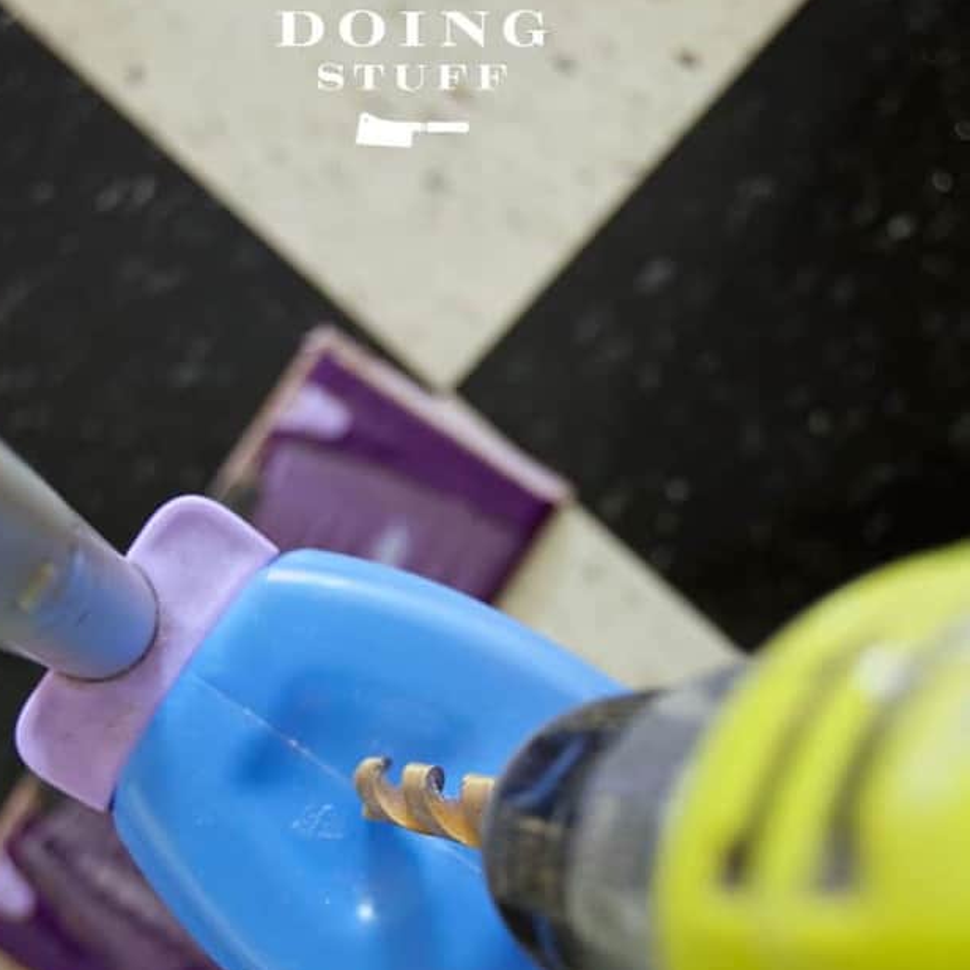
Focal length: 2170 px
sensor-to-purple plastic collar distance ... 54 centimetres
less depth (point column 199, row 688 vs point column 909, row 687) ... Point column 909, row 687
camera distance difference point column 909, row 477 vs point column 504, row 701 ... 19 centimetres
distance the purple plastic collar near column 129, row 699 to point column 909, row 687 ... 25 centimetres
